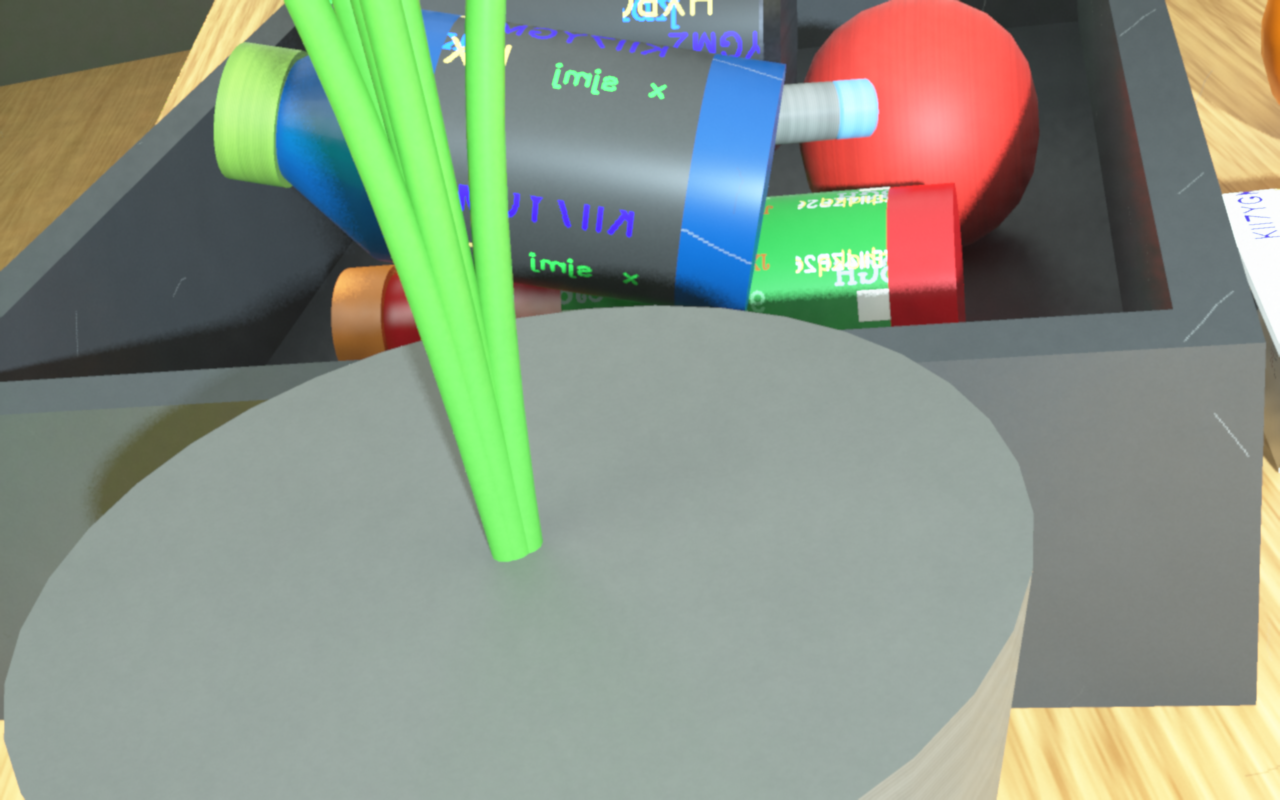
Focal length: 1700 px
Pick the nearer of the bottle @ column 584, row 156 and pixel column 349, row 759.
pixel column 349, row 759
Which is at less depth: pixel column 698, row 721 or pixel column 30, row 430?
pixel column 698, row 721
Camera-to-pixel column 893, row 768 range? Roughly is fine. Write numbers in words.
sixteen centimetres
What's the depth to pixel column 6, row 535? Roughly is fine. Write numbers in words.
thirty-three centimetres
